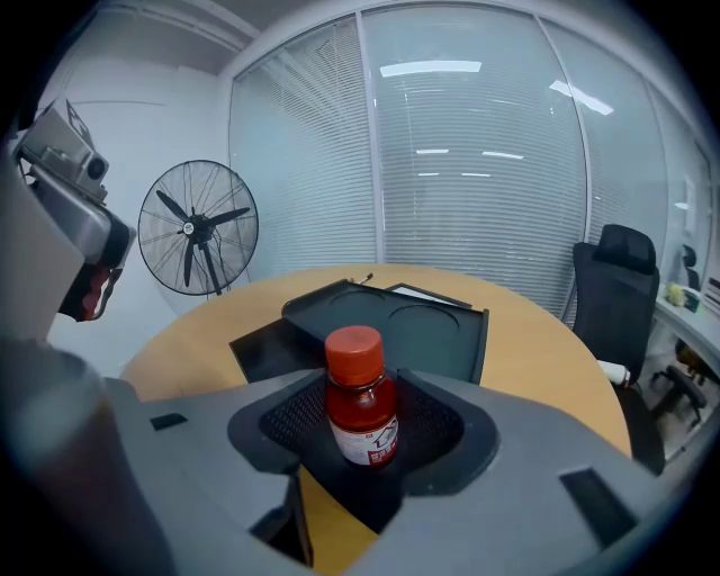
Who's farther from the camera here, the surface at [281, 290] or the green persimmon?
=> I'd need a view that shows the green persimmon, and this one doesn't.
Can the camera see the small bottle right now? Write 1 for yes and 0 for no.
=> 1
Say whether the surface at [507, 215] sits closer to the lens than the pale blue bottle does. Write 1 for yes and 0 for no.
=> I can't see the pale blue bottle here.
